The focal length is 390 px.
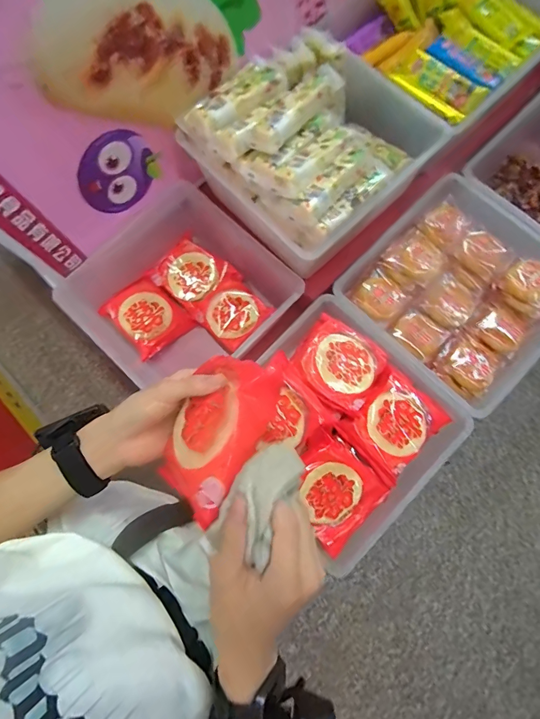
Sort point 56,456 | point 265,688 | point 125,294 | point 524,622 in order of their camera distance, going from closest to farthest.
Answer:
point 265,688 → point 56,456 → point 125,294 → point 524,622

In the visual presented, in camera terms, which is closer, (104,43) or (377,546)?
(104,43)

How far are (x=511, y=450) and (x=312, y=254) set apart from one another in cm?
125.7

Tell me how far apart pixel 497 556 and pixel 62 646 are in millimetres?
1499

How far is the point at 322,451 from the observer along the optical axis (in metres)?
0.537

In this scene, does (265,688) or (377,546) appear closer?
(265,688)

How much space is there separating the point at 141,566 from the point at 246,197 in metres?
0.505

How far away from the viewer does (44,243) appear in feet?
1.896

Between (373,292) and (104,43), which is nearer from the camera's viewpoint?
(104,43)

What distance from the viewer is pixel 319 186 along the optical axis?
499 millimetres

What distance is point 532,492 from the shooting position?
4.437 ft

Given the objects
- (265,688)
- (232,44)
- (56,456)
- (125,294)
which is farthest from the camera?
(125,294)

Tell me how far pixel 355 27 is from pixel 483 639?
1.706 metres

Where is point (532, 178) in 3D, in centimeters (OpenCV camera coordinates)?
(51.6, -35.7, 76.0)

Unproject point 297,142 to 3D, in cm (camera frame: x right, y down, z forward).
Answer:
(3.7, -29.8, 53.1)

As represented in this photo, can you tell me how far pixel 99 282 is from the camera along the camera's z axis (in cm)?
68.2

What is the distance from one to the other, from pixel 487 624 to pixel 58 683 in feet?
4.961

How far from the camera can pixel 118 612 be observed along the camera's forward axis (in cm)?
29.6

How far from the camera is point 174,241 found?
0.741 meters

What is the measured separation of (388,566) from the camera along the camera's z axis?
1320 mm

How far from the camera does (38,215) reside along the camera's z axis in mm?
541

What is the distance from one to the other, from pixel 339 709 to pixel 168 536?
1292 millimetres

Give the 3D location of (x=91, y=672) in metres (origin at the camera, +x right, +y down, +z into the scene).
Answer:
(-0.120, 0.211, 0.260)
